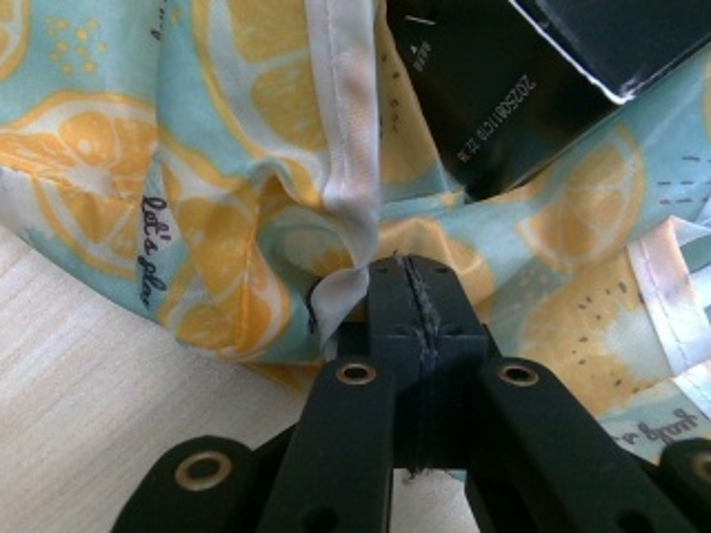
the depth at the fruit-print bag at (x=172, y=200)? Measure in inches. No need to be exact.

The depth is 4 inches.

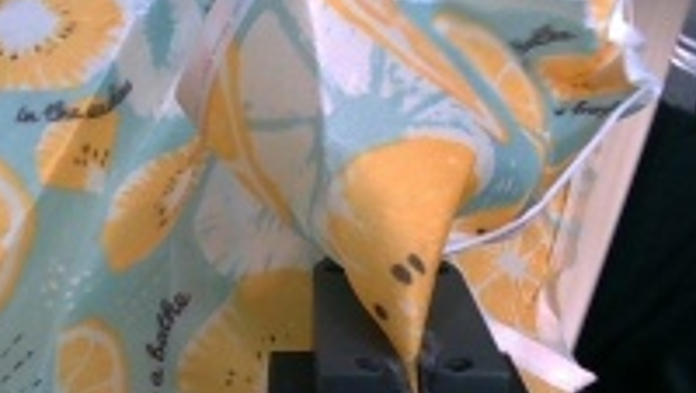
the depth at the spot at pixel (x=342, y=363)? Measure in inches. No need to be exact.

The depth is 3 inches.

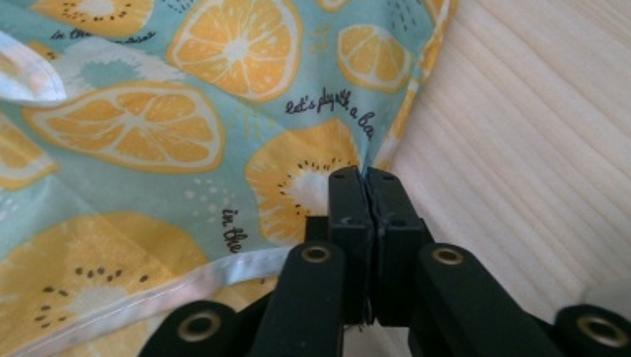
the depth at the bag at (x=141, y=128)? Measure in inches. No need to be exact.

The depth is 4 inches.

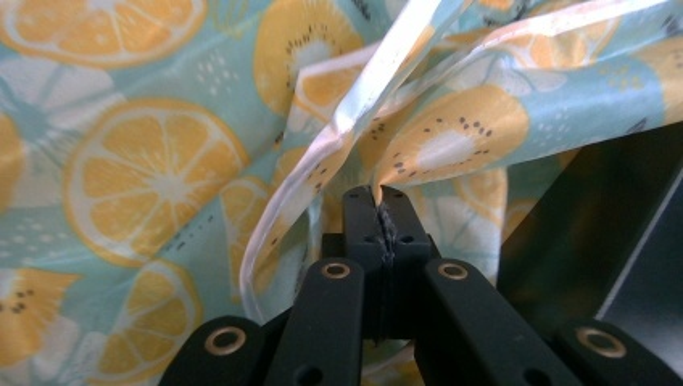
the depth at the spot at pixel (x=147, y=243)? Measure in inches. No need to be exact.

The depth is 4 inches.

